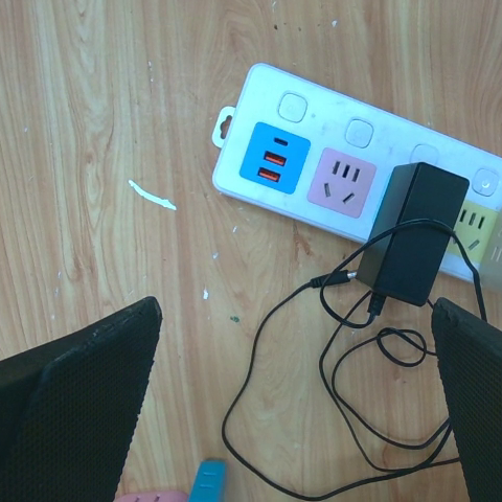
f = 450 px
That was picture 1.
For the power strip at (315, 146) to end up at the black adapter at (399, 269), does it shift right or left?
right

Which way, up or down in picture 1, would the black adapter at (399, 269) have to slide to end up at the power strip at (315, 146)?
up

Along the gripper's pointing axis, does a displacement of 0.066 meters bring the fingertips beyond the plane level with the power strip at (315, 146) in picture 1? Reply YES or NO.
NO

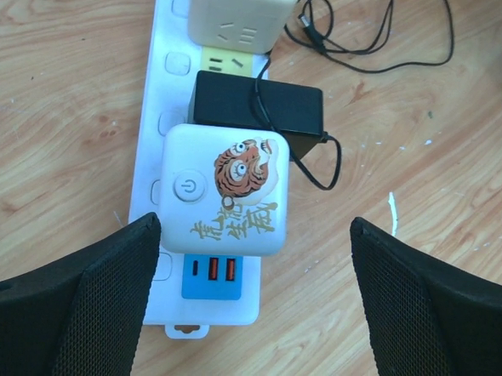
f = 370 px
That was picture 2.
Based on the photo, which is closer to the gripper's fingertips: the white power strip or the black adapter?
the black adapter

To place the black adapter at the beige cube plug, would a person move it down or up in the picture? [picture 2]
up

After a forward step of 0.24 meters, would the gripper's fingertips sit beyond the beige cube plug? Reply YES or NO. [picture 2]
YES

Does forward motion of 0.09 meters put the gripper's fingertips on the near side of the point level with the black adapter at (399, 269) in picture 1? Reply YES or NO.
NO

